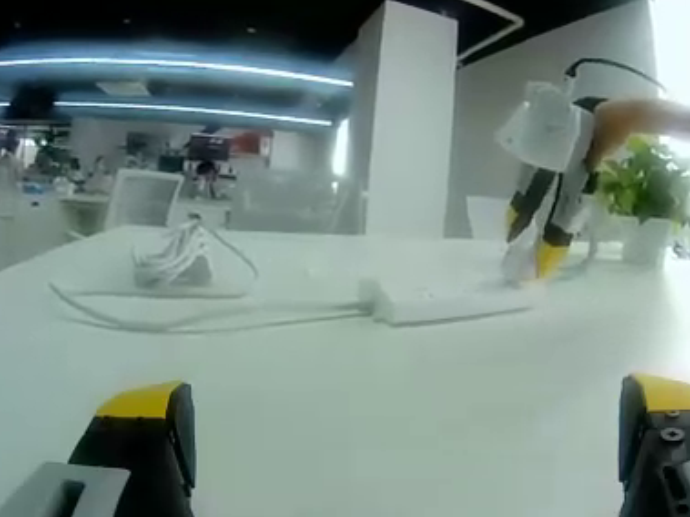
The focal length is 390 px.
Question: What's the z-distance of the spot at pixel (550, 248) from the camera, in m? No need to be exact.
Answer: Close to 0.36 m.

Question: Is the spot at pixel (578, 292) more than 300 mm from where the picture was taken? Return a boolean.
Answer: true

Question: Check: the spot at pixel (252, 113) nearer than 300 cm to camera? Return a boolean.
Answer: false

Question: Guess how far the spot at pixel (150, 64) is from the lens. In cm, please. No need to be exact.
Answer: The spot at pixel (150, 64) sits about 359 cm away.

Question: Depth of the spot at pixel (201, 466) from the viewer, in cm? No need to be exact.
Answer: Looks like 15 cm.

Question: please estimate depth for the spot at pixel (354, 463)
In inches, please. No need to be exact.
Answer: It's roughly 6 in from the lens.

